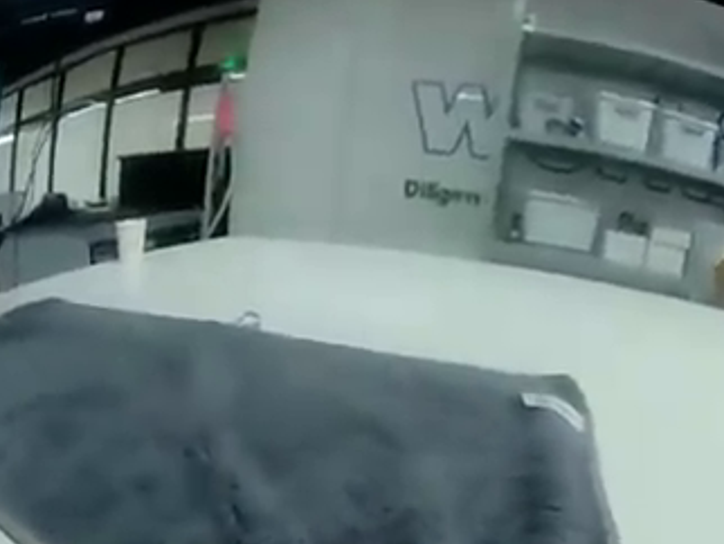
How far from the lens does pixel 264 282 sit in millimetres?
742

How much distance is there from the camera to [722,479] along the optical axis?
0.228m

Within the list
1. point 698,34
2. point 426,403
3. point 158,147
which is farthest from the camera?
point 158,147

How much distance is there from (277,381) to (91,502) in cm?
17.9

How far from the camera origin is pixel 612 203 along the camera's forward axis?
2501mm

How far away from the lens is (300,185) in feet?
9.757

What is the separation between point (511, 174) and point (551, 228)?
52.1 cm

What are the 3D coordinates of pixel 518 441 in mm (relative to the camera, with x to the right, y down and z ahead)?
(98, 107, 275)

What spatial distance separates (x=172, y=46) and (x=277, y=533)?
4.513 metres

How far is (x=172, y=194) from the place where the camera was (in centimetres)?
348.1

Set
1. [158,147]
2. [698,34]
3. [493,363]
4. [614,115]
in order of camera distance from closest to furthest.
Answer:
[493,363]
[614,115]
[698,34]
[158,147]

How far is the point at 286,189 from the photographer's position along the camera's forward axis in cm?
298.8

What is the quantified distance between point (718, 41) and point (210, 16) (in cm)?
377.8

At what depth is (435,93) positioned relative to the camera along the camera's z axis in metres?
2.742

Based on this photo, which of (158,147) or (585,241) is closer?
(585,241)

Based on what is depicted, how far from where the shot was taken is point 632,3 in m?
2.283

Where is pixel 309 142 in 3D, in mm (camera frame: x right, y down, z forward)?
(-351, -821, 2920)

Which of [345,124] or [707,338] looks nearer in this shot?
[707,338]

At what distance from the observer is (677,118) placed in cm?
178.7

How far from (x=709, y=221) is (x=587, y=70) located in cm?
116.6

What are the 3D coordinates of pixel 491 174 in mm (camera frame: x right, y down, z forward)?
(736, -599, 2708)

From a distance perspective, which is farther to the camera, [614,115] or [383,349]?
[614,115]

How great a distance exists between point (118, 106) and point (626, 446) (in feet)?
15.910
